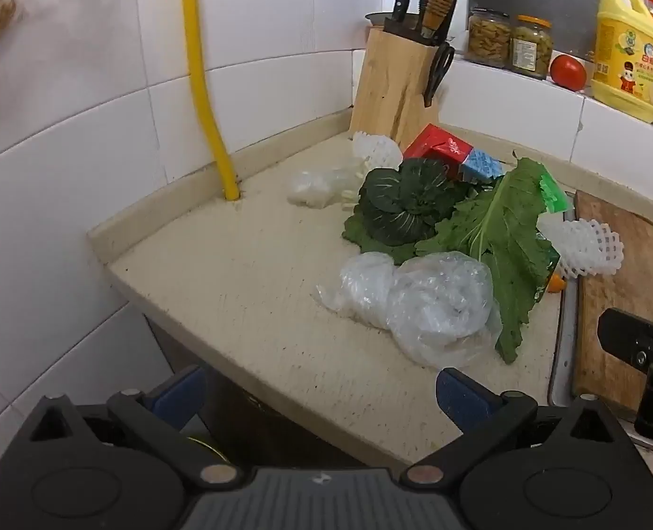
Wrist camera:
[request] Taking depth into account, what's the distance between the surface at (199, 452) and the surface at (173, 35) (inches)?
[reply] Best guess: 17.0 in.
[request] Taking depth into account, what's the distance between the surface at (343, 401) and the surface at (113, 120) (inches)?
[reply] Best guess: 14.1 in.
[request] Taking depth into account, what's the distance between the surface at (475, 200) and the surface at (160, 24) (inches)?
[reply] Best guess: 15.6 in.
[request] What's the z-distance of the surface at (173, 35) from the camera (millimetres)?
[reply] Depth: 319 mm.
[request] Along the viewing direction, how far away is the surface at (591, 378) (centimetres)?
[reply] 19.2 cm.
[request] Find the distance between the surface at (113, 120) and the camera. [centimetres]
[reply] Close to 30.8 cm.
